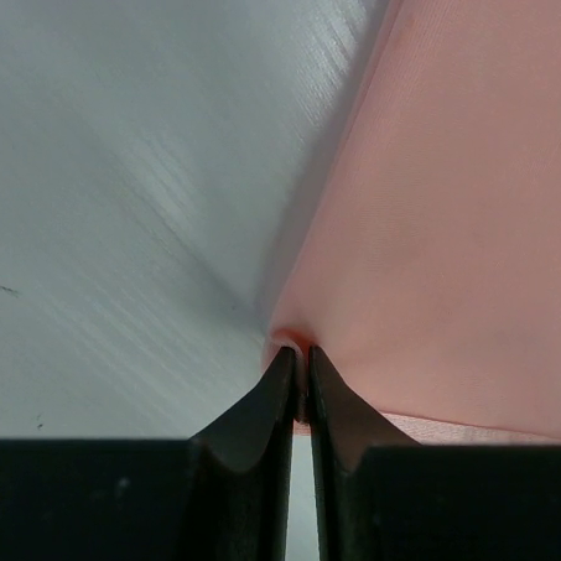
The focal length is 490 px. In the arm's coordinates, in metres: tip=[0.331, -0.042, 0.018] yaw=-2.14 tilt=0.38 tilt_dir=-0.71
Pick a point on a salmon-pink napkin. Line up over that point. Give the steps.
Salmon-pink napkin: pixel (498, 279)
Spot straight below the gripper: (298, 346)
Offset right in the image ≈ 0.061 m
Offset up in the image ≈ 0.023 m
Image right, in the arm's axes = (cos(yaw), sin(yaw)) = (cos(-2.14), sin(-2.14)) = (-0.539, -0.842)
Image up, in the arm's axes = (-sin(yaw), cos(yaw)) = (0.842, -0.539)
Move = offset right * image right + offset up * image up = 0.061 * (-0.539, -0.842) + 0.023 * (0.842, -0.539) = (-0.014, -0.064) m
New position = tip + move = (0.331, -0.042) + (-0.014, -0.064) = (0.317, -0.106) m
Distance to move = sqrt((-0.014)^2 + (-0.064)^2) = 0.066 m
Lined up already (within 0.02 m)? 0.066 >= 0.02, so no
